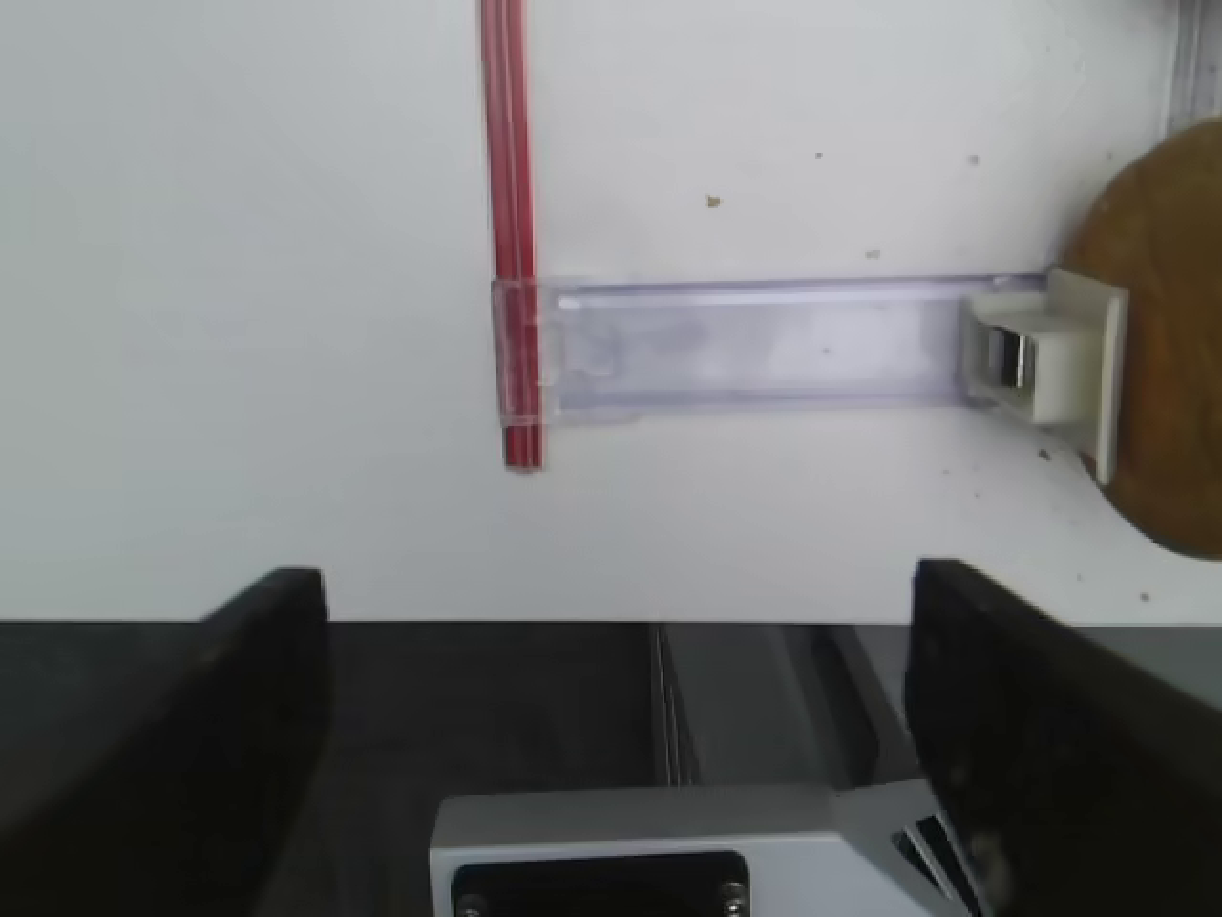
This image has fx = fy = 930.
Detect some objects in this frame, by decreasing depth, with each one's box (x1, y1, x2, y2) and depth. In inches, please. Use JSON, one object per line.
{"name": "clear plastic tray", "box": [495, 277, 1043, 424], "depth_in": 9.8}
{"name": "red stick", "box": [481, 0, 544, 472], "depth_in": 9.4}
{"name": "white plastic block", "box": [962, 269, 1128, 485], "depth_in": 7.9}
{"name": "brown round object", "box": [1064, 120, 1222, 560], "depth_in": 7.7}

